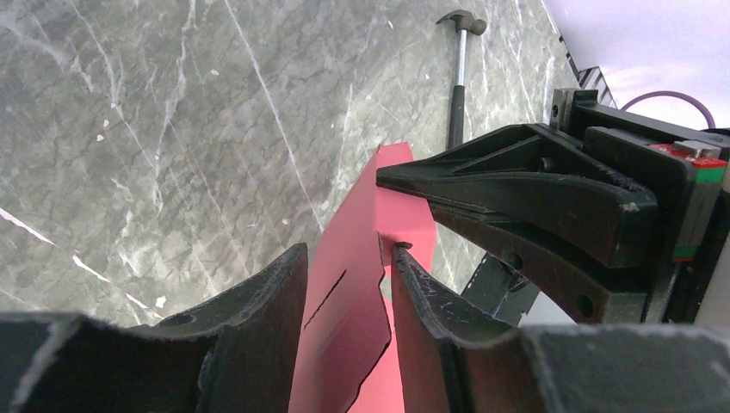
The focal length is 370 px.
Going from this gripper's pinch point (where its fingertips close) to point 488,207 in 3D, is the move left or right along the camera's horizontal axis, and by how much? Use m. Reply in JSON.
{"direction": "right", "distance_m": 0.056}

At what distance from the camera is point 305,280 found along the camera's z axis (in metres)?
0.138

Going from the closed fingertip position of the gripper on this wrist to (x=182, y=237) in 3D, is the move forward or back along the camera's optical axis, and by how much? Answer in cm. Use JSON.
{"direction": "forward", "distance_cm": 12.9}

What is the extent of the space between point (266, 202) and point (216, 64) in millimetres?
115

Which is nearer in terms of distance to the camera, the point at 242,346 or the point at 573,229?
the point at 242,346

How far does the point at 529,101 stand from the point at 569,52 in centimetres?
17.8

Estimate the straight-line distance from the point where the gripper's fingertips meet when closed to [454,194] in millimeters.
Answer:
53

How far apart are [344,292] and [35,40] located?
25.5 centimetres

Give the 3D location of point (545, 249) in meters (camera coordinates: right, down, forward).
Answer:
(0.065, 0.015, 0.133)

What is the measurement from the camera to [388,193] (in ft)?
0.597

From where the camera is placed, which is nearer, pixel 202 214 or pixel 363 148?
pixel 202 214

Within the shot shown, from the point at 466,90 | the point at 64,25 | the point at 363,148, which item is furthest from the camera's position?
the point at 466,90

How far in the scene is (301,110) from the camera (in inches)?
12.93

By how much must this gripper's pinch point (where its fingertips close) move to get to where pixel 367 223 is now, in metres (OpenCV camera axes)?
(0.007, -0.011, 0.018)

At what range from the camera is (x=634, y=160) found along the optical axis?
112 millimetres

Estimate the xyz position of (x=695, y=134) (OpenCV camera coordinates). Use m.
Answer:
(0.101, -0.022, 0.111)

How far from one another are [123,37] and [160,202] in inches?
4.60

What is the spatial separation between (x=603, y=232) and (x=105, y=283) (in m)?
0.291

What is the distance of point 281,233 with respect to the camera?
0.321 meters

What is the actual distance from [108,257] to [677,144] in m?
0.308

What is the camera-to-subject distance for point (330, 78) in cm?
34.3

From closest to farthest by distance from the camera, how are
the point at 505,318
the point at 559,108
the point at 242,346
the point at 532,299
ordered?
the point at 242,346 < the point at 559,108 < the point at 505,318 < the point at 532,299

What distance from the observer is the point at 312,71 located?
13.14 inches

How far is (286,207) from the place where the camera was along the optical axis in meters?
0.323

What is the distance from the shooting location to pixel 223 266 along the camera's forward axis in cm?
29.5

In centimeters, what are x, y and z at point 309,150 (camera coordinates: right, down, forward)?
(-4.9, -5.3, 33.3)
